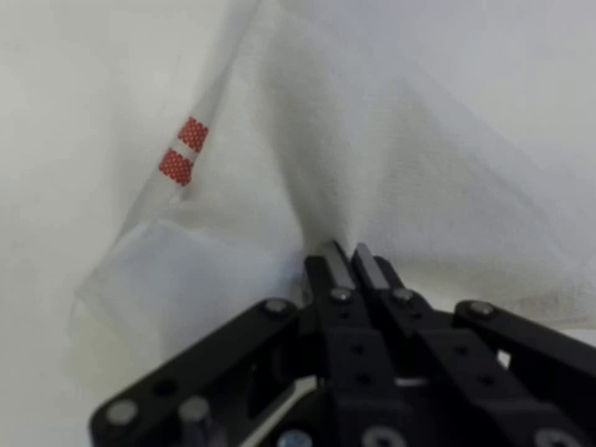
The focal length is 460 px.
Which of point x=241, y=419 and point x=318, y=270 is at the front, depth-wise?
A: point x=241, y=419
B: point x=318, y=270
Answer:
A: point x=241, y=419
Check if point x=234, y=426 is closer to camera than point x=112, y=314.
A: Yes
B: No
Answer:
A: Yes
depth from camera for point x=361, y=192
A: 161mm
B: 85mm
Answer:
A: 161mm
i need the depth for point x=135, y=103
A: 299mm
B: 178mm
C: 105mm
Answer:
B: 178mm
